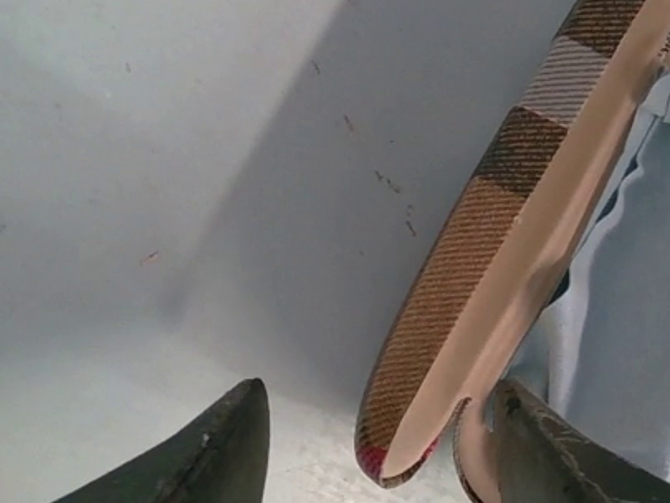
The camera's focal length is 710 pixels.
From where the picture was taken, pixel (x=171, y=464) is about 3.8 in away.
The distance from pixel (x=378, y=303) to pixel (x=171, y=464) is 3.8 in.
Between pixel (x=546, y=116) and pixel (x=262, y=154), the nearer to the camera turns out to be pixel (x=546, y=116).
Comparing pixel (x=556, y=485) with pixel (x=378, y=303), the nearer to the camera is pixel (x=556, y=485).
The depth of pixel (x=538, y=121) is 5.6 in.
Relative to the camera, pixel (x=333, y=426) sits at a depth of 7.4 in.
